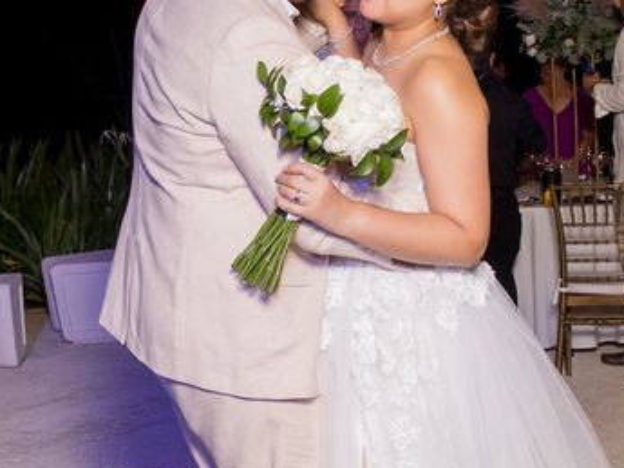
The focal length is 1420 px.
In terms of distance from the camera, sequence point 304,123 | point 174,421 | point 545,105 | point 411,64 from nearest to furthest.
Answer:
point 304,123, point 411,64, point 174,421, point 545,105

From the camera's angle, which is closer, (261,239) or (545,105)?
(261,239)

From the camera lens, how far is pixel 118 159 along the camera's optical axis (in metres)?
9.87

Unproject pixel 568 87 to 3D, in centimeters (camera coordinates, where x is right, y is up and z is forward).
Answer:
(148, 85, 813)

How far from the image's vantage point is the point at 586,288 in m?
6.73

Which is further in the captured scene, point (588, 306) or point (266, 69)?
point (588, 306)

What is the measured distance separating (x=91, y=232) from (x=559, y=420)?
21.2 ft

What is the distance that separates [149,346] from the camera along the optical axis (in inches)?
109

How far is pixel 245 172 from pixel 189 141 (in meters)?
0.14

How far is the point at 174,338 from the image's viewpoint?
2.72 meters

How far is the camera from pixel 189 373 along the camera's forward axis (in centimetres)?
272

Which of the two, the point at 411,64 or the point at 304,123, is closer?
the point at 304,123

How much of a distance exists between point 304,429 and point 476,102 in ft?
2.44

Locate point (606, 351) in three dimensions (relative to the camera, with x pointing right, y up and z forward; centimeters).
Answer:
(156, -62, 748)

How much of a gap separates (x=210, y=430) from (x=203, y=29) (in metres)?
0.78

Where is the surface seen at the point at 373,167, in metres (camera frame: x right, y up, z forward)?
(0.11, 0.12, 2.60)

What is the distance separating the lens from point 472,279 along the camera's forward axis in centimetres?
310

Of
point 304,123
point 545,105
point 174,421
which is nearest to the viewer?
point 304,123

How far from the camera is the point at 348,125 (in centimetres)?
249

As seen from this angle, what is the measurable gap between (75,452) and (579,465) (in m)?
3.26

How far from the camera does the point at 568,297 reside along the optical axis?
267 inches

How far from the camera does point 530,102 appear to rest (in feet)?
27.3

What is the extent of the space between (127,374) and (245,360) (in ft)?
15.5
